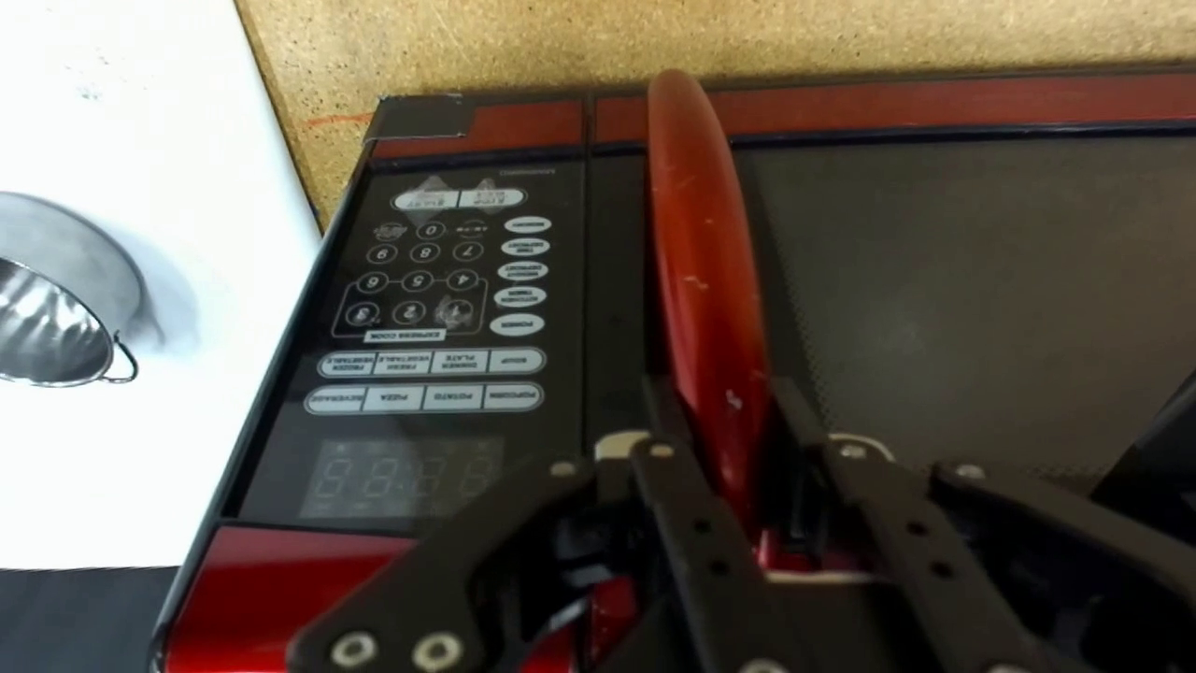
the red handle real width: 0.024 meters
depth of the red handle: 0.172 meters
